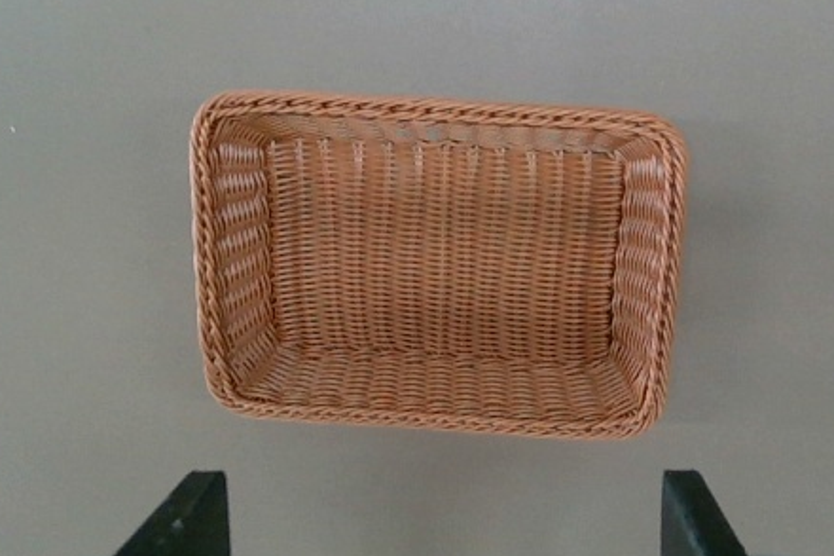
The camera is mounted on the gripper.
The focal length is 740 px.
<question>The brown basket — how wide is it in reality? Tell me briefly.</question>
<answer>24.0 centimetres or so.</answer>
<question>Actual length of the brown basket, please. Tell me briefly.</question>
<answer>Around 34.2 centimetres long.</answer>
